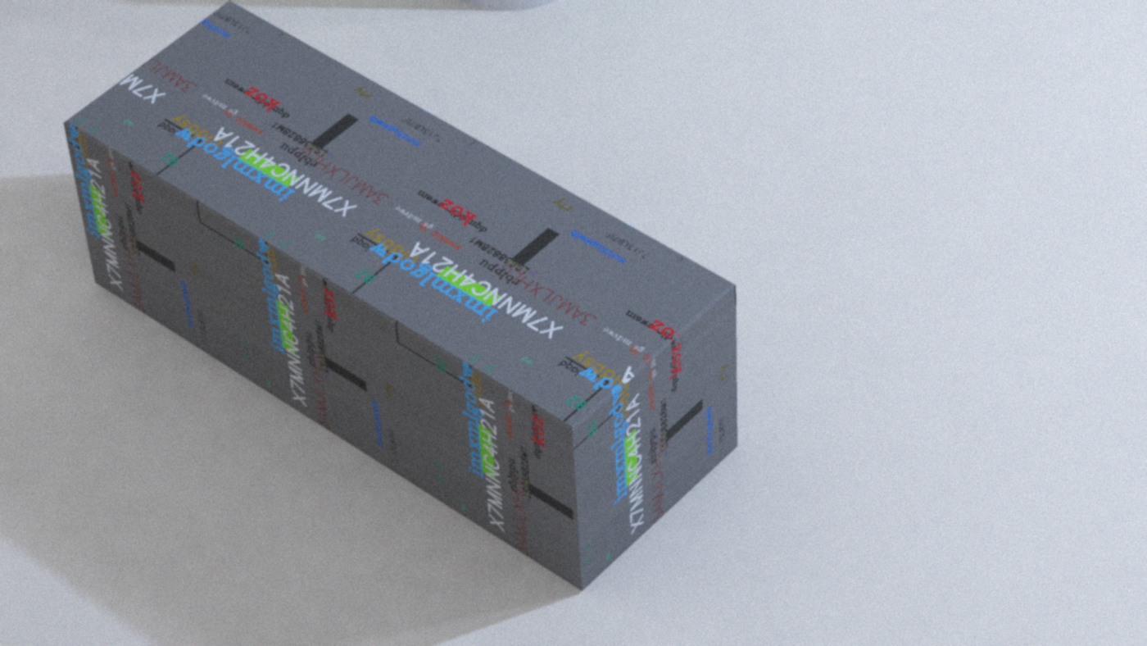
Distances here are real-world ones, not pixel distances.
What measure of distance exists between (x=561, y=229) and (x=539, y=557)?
0.10 metres

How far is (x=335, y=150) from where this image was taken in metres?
1.05

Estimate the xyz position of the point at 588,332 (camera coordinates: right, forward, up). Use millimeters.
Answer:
(4, 987, -3)

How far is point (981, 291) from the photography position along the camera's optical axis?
1.09 metres

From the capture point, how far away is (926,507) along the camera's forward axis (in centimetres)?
103.1

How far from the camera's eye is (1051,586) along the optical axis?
3.305 feet

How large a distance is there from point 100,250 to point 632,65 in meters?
0.20

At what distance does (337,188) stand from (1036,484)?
9.06 inches

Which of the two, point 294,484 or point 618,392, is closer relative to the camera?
point 618,392

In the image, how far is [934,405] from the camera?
1060mm

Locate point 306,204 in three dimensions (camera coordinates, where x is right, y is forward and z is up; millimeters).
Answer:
(-81, 1030, 36)

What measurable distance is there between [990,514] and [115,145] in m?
0.29

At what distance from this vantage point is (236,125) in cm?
105.6

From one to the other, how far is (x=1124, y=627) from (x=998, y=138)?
0.21 metres

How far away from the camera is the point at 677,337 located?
3.235 ft

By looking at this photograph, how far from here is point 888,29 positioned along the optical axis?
3.882 feet

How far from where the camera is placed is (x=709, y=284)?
99.9 centimetres

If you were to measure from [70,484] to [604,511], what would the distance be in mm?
172

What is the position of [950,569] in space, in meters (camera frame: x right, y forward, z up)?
(0.112, 1.014, -0.073)
